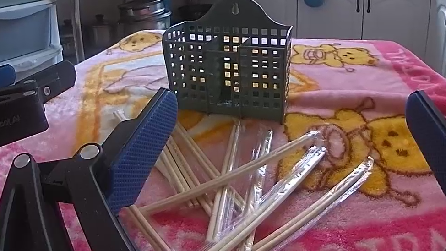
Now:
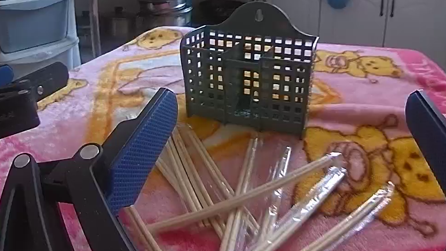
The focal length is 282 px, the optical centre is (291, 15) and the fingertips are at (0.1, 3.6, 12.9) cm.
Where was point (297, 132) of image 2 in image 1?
[278, 118]
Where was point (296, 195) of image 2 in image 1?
[279, 174]
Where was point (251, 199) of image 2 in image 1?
[235, 177]
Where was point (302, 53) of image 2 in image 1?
[278, 42]
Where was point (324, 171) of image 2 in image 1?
[305, 150]
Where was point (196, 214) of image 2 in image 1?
[184, 194]
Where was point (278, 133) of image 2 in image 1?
[259, 120]
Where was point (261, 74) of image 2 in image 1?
[240, 64]
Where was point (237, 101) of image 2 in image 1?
[219, 93]
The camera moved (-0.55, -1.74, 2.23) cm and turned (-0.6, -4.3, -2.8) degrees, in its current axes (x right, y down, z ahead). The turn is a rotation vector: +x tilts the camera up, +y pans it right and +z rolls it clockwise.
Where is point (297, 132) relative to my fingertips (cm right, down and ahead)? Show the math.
Same point in image 1: (278, 118)
Lens distortion: too large to triangulate
Depth by eye ≈ 34.4 cm
Right of the camera ≈ 0.8 cm
Down from the camera ≈ 15.3 cm
Offset = (right, down, depth) - fingertips = (0.8, 15.3, 34.4) - (0.1, 3.6, 12.9) = (0.7, 11.7, 21.5) cm
Between the fingers? no
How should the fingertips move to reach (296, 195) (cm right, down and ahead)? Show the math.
Same point in image 1: (279, 174)
Lens distortion: too large to triangulate
Depth by eye ≈ 23.5 cm
Right of the camera ≈ 0.5 cm
Down from the camera ≈ 17.7 cm
Offset = (right, down, depth) - fingertips = (0.5, 17.7, 23.5) - (0.1, 3.6, 12.9) = (0.4, 14.1, 10.6) cm
Between the fingers? no
